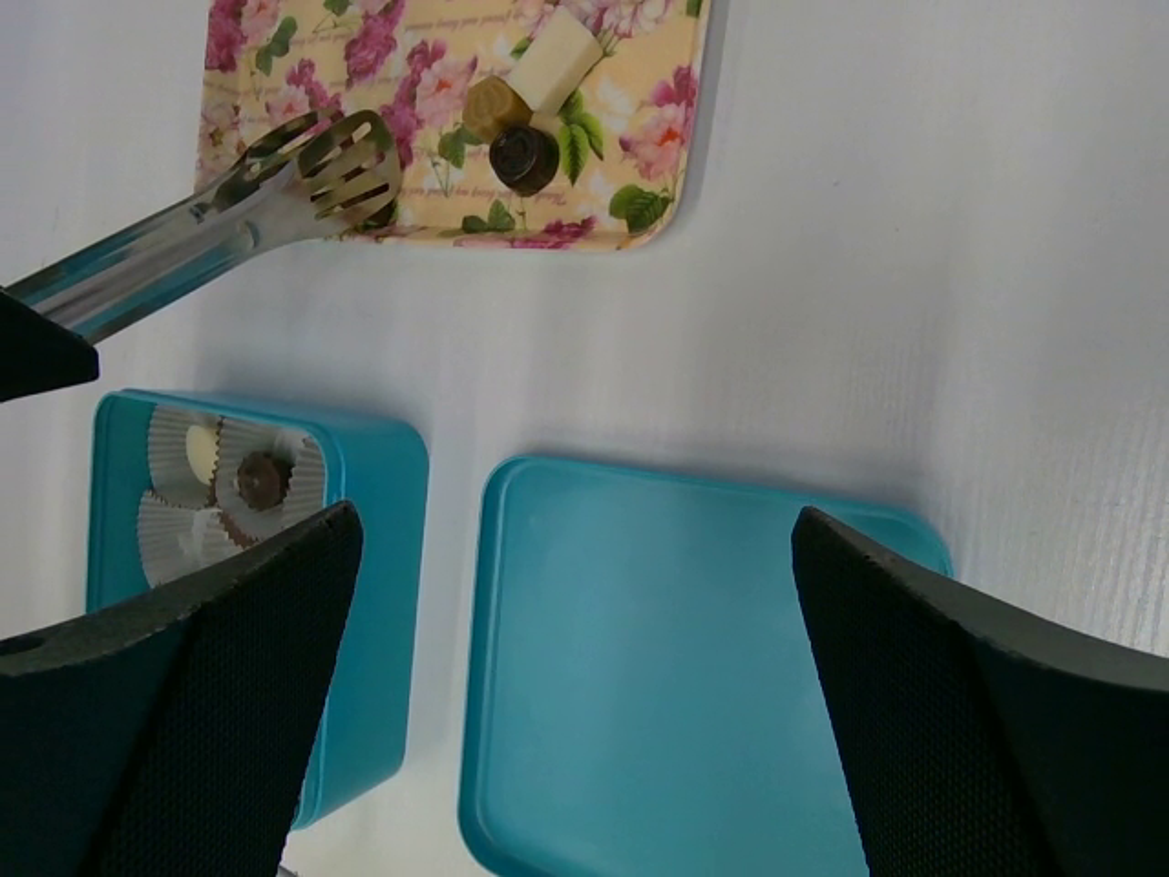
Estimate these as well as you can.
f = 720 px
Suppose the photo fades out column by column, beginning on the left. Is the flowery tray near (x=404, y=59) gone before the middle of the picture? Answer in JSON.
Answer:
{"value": "yes"}
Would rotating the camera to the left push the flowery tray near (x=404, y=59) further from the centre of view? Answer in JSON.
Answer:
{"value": "no"}
